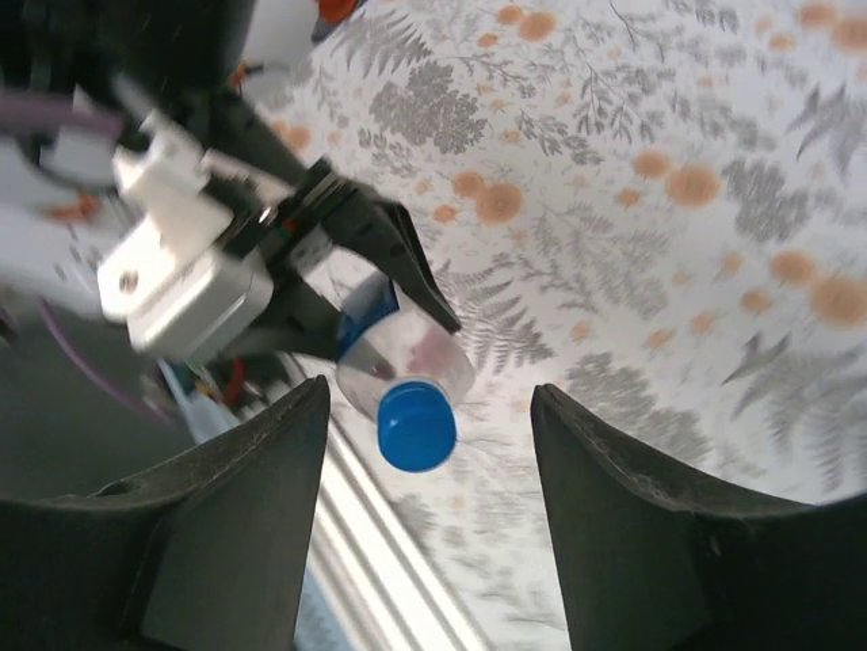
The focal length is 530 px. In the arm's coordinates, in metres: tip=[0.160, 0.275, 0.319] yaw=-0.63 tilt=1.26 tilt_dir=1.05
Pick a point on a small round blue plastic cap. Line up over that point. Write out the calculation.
Small round blue plastic cap: pixel (416, 426)
Spot straight below the gripper: (567, 483)
Error right in the image ≈ -0.024 m
Error up in the image ≈ 0.000 m
Image right, in the arm's axes = (cos(yaw), sin(yaw)) = (cos(-0.63), sin(-0.63)) = (0.808, -0.589)
Image up, in the arm's axes = (-sin(yaw), cos(yaw)) = (0.589, 0.808)
Move = error right × image right + error up × image up = -0.024 × (0.808, -0.589) + 0.000 × (0.589, 0.808) = (-0.019, 0.014) m
New position = tip + move = (0.160, 0.275) + (-0.019, 0.014) = (0.141, 0.289) m
Length of the move = √((-0.019)² + 0.014²) = 0.024 m
Lined up before the move (within 0.02 m)? 0.024 ≥ 0.02, so no
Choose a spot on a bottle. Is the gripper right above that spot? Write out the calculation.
Bottle: pixel (404, 372)
Spot straight below the gripper: (567, 483)
Error right in the image ≈ -0.035 m
Error up in the image ≈ 0.026 m
Image right, in the arm's axes = (cos(yaw), sin(yaw)) = (cos(-0.63), sin(-0.63)) = (0.808, -0.589)
Image up, in the arm's axes = (-sin(yaw), cos(yaw)) = (0.589, 0.808)
Move = error right × image right + error up × image up = -0.035 × (0.808, -0.589) + 0.026 × (0.589, 0.808) = (-0.013, 0.042) m
New position = tip + move = (0.160, 0.275) + (-0.013, 0.042) = (0.147, 0.317) m
Length of the move = √((-0.013)² + 0.042²) = 0.044 m
Lined up (within 0.02 m)? 0.044 ≥ 0.02, so no
